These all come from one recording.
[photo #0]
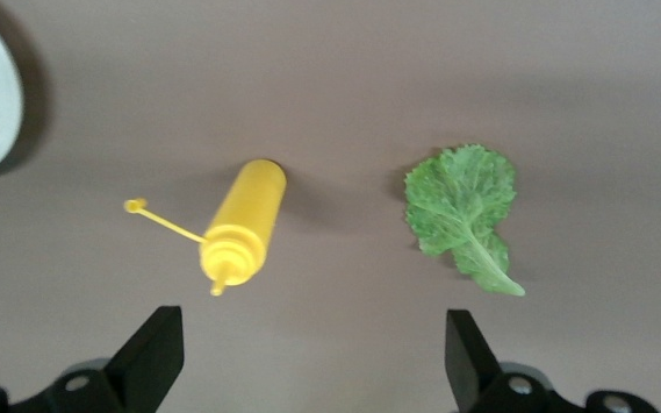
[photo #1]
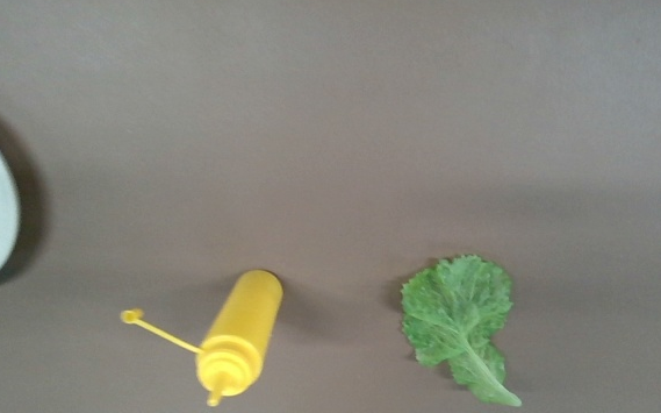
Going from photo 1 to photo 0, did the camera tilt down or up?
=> down
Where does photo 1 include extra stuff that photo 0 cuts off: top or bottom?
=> top
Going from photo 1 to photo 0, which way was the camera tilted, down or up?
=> down
